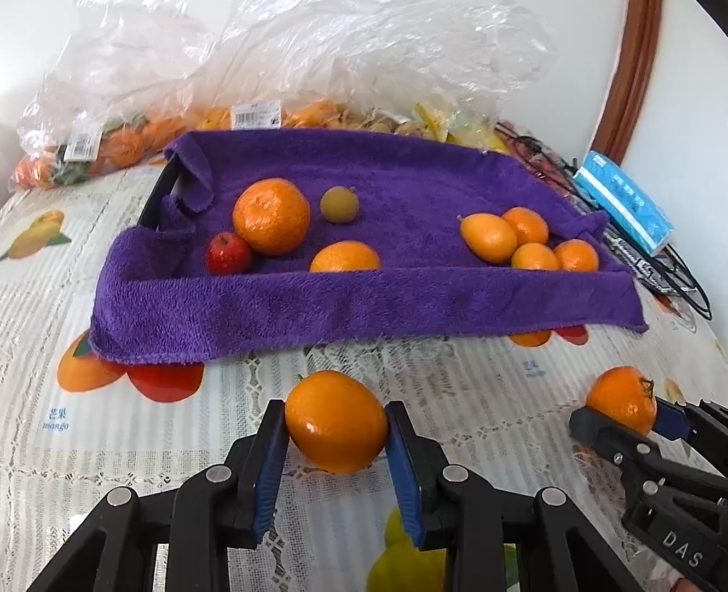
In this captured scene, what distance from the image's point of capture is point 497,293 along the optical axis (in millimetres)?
162

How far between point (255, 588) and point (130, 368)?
0.108 m

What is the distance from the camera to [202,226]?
0.198 meters

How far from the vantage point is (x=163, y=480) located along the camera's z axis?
3.72 inches

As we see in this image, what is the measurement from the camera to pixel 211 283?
0.389 feet

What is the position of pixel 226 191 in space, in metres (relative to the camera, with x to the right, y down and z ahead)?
(-0.104, -0.082, 0.235)

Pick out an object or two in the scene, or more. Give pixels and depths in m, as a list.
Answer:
- purple towel (341, 300): 0.137 m
- small brownish-green fruit (338, 204): 0.212 m
- large mandarin (271, 215): 0.165 m

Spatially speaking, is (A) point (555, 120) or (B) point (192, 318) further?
(A) point (555, 120)

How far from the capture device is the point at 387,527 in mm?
101

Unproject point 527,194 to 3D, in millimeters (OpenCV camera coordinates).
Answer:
(161, -101, 292)

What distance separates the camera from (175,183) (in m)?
0.211

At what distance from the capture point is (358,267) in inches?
6.08

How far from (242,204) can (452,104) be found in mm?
255

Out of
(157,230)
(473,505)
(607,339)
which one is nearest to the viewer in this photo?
(473,505)

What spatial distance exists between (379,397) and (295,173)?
0.682 ft

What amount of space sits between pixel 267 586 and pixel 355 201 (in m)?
0.213

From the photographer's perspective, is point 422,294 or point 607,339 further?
point 607,339

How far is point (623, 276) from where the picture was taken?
7.87 inches
